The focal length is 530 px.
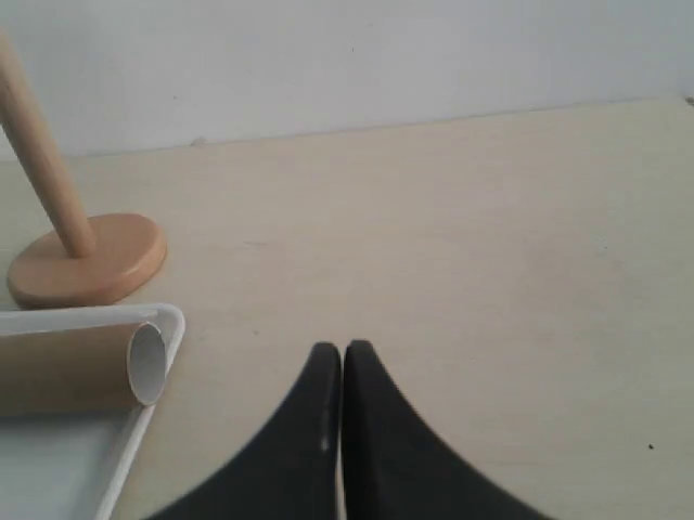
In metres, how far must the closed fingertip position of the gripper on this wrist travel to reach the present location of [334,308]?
0.28

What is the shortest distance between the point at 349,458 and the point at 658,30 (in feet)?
2.12

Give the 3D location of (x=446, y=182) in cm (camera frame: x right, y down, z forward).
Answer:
(10.1, -5.6, 53.6)

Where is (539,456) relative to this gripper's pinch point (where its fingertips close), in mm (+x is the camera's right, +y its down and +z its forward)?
(103, 83, 164)

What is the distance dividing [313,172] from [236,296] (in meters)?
0.21

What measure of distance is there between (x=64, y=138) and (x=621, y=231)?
2.111 ft

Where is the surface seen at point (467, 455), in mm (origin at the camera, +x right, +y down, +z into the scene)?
(66, 117, 289)

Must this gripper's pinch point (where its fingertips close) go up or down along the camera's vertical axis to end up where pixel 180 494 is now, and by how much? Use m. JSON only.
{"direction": "down", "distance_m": 0.106}

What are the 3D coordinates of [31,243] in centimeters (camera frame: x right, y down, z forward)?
(-30.9, 0.5, 53.2)

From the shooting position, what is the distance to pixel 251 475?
6.8 centimetres

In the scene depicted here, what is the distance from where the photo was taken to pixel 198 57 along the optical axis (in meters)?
0.62

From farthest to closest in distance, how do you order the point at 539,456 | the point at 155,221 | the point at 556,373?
the point at 155,221 > the point at 556,373 > the point at 539,456

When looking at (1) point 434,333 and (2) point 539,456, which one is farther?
(1) point 434,333

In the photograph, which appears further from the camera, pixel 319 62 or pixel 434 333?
pixel 319 62

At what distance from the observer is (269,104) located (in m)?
0.65

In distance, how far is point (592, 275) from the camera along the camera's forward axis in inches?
15.58

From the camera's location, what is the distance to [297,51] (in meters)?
0.61

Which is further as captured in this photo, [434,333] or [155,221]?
[155,221]

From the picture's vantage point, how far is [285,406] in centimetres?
8.8

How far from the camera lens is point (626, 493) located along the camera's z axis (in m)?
0.26

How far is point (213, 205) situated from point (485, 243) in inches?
10.92

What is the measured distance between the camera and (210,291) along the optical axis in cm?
43.3

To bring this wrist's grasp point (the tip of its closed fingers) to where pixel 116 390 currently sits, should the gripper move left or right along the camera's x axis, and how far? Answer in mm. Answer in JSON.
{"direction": "left", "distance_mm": 130}

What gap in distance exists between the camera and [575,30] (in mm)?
585

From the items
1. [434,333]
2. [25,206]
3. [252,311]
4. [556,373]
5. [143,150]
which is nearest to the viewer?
[556,373]

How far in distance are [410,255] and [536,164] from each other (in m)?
0.20

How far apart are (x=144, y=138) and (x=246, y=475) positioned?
0.68 m
